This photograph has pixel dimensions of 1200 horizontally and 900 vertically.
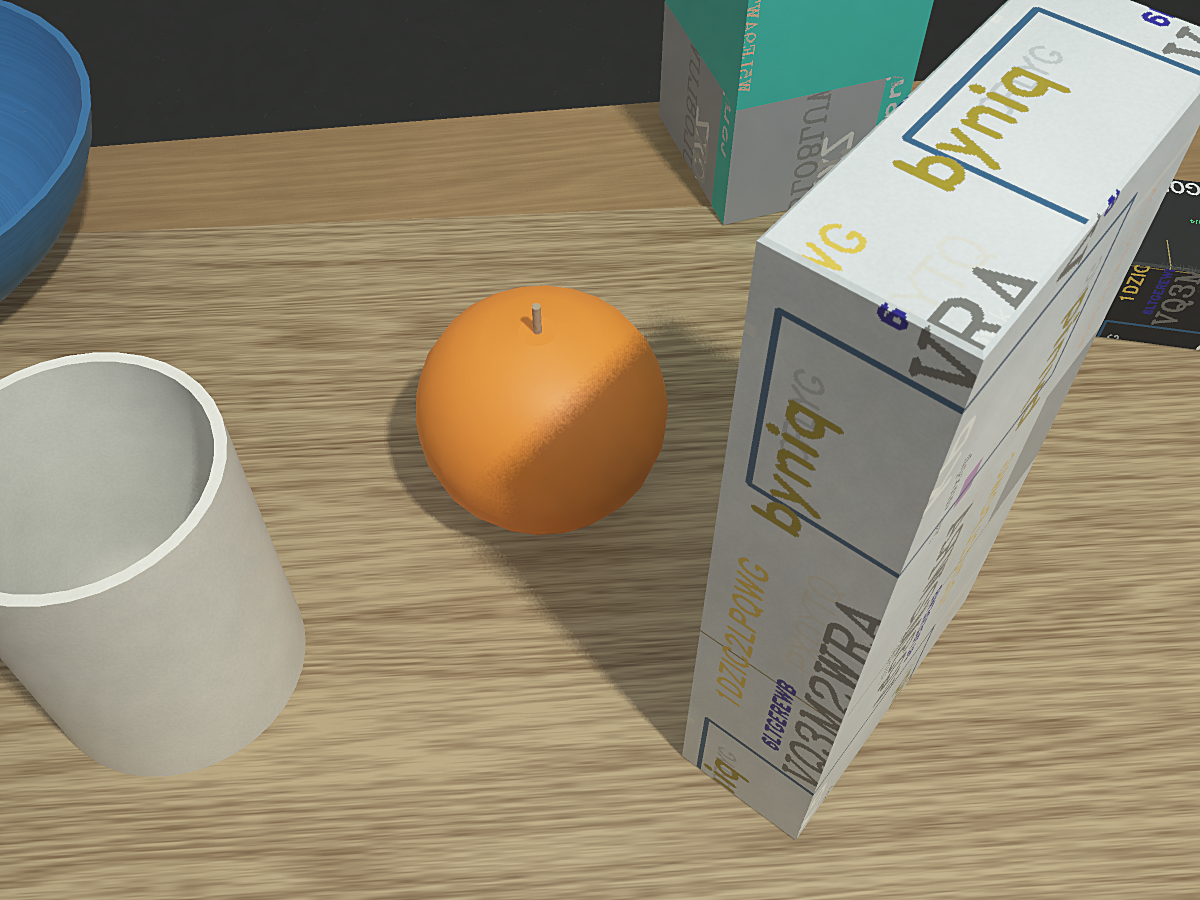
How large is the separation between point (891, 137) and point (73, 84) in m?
0.355

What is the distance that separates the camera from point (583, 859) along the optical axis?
1.050 feet

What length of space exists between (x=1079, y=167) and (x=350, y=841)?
0.810ft

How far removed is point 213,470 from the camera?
279 millimetres

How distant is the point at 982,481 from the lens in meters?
0.240

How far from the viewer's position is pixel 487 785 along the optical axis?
332 millimetres

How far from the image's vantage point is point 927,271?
0.575 feet

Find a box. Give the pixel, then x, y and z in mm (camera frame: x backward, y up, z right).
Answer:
[919,373], at (-176, 11, 47)

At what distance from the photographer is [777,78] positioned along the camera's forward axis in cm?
41.9

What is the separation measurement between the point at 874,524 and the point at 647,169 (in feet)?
1.029

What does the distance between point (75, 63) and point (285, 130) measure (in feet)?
4.835

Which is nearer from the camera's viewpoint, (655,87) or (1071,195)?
(1071,195)

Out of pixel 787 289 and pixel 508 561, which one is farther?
pixel 508 561

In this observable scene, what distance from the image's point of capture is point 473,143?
501 millimetres

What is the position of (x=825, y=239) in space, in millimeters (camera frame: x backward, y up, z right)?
(-179, 32, 34)

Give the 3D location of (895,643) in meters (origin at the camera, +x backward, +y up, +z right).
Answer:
(-0.267, -0.043, 0.066)

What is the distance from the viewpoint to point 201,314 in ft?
1.442

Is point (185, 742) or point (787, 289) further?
point (185, 742)
